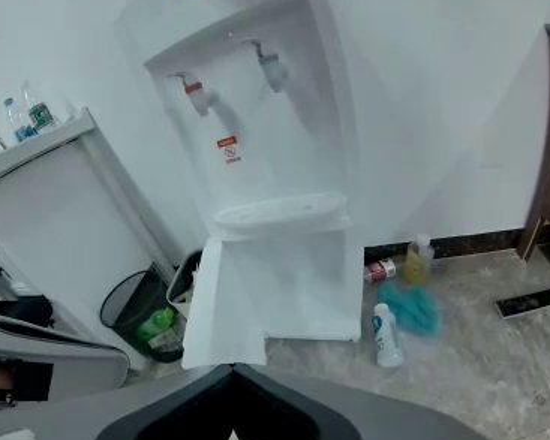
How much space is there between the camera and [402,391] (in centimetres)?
43.3

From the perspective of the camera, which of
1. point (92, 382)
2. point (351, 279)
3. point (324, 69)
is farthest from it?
point (351, 279)

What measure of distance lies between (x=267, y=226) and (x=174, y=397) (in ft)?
1.073

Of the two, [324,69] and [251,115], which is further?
[251,115]

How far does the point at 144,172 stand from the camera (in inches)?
26.09

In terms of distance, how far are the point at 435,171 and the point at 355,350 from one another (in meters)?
0.550

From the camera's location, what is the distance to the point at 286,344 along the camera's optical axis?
2.005 feet

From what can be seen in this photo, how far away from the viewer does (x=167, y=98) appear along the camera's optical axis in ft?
1.021

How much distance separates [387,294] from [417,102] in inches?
20.64

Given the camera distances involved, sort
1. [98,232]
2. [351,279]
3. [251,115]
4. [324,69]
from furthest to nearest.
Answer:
[98,232], [351,279], [251,115], [324,69]

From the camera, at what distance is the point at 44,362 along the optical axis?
0.192ft

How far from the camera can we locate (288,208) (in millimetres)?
380

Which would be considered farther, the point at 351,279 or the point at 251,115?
the point at 351,279

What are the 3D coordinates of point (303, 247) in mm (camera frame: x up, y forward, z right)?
(-59, 486, 62)

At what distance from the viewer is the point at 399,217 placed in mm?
702

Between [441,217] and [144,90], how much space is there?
2.793ft

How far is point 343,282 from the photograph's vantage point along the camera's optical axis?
508 millimetres

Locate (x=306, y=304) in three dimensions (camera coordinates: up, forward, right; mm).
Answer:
(-222, 579, 88)

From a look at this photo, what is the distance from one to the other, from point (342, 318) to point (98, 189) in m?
0.858

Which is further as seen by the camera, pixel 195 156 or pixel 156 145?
pixel 156 145

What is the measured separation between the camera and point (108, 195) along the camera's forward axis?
0.660m

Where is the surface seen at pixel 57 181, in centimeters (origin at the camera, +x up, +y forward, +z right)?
(13.3, 47.4, -61.1)

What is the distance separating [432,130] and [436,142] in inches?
1.42
